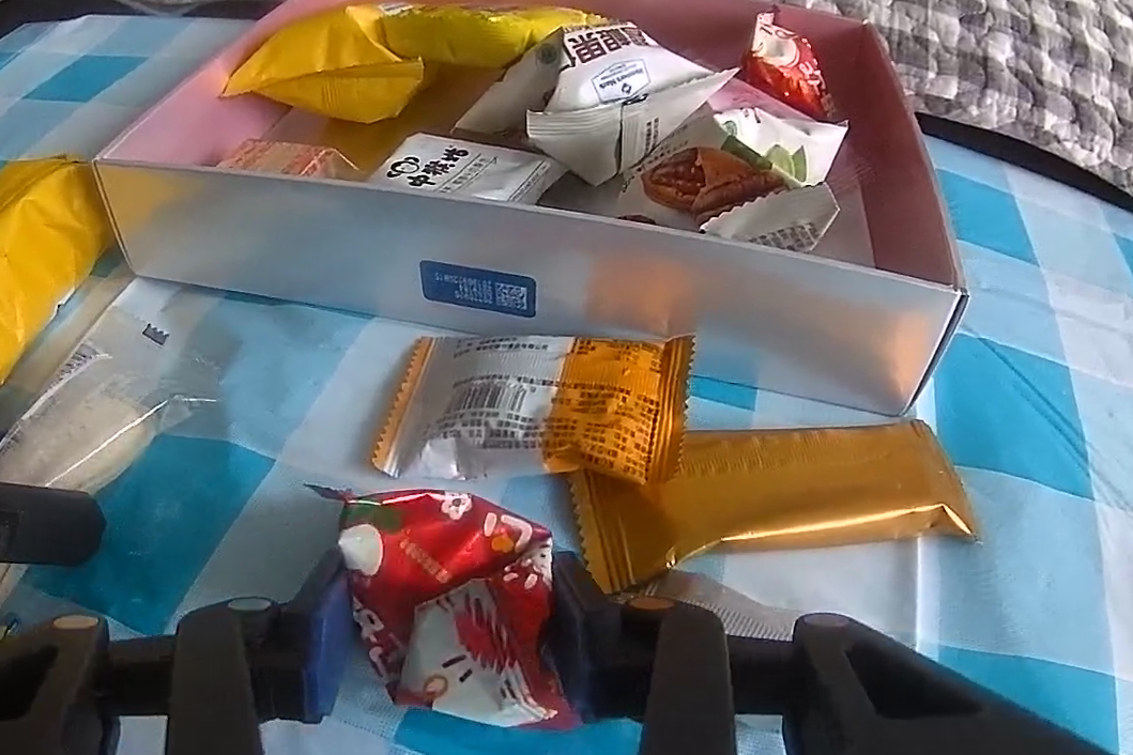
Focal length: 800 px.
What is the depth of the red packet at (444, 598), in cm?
13.5
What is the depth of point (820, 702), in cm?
7.3
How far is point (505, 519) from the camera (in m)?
0.133
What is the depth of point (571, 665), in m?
0.104
